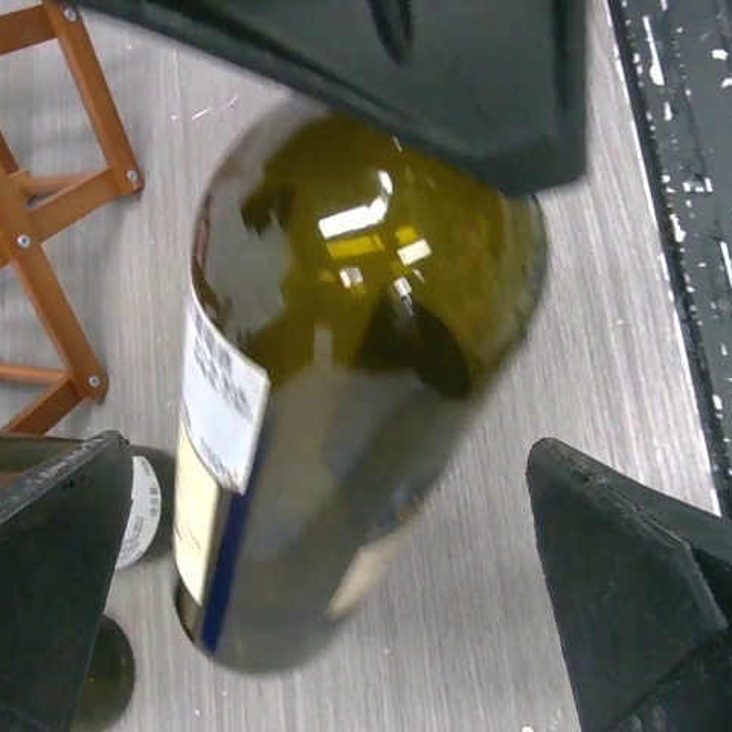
What's the distance from the claw tips to the brown lattice wine rack? (Unit: centimeters) Round it. Leave out the unit. Don't guess: give 'N/A' if it isn't shown. Answer: 32
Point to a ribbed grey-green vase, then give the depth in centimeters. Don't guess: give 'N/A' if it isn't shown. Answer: N/A
